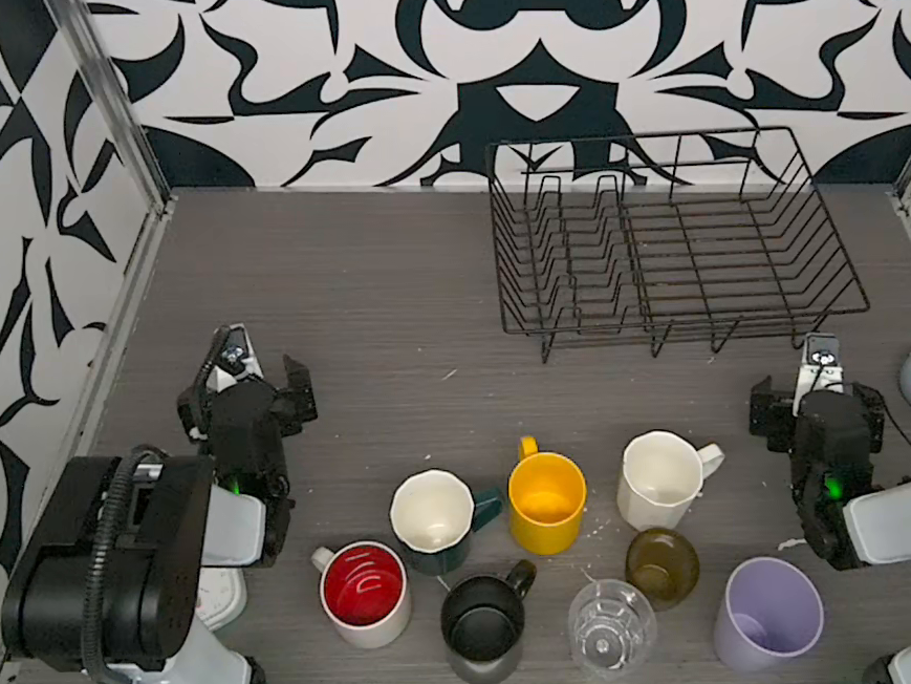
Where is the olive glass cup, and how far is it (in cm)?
(664, 565), 85.9 cm
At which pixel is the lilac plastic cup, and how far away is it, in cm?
(776, 614), 79.5 cm
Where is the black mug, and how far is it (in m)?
(483, 618), 0.827 m
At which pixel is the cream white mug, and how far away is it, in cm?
(662, 473), 88.8 cm
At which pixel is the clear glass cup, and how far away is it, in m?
(613, 623), 0.830 m
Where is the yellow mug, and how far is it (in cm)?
(546, 495), 90.2 cm
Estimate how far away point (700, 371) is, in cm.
104.1
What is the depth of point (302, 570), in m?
0.846
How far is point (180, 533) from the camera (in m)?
0.500
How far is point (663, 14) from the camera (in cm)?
105.6
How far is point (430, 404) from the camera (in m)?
0.994
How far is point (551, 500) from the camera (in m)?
0.905
